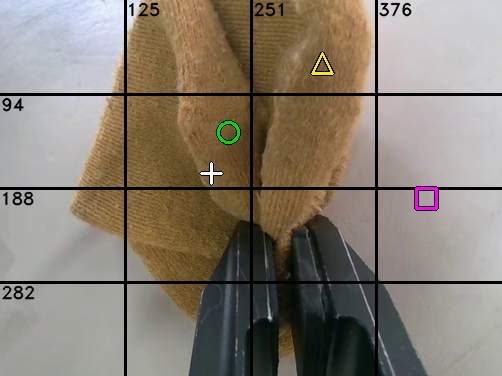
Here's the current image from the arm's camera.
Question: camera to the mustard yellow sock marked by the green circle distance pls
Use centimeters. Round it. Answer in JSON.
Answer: {"estimate_cm": 8}

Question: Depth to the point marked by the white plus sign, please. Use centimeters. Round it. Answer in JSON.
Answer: {"estimate_cm": 8}

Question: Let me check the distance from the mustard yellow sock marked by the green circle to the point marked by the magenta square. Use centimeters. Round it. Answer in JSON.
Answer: {"estimate_cm": 7}

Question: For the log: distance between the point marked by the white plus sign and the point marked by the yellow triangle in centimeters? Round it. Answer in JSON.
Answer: {"estimate_cm": 4}

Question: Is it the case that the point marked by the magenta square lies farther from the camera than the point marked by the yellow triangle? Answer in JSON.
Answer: {"estimate": true}

